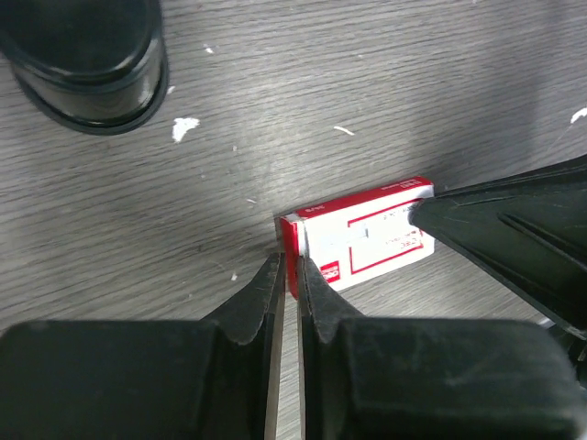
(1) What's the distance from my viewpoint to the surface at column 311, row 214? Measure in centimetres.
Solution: It's 14.9 centimetres away.
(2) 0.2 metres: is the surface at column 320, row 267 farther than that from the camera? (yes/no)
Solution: no
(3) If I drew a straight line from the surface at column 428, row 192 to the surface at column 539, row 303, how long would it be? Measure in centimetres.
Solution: Around 6.4 centimetres.
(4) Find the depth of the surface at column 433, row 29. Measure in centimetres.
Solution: The depth is 15.3 centimetres.
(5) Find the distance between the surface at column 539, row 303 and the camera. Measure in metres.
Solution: About 0.143 metres.
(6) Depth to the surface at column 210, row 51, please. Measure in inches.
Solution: About 4.8 inches.
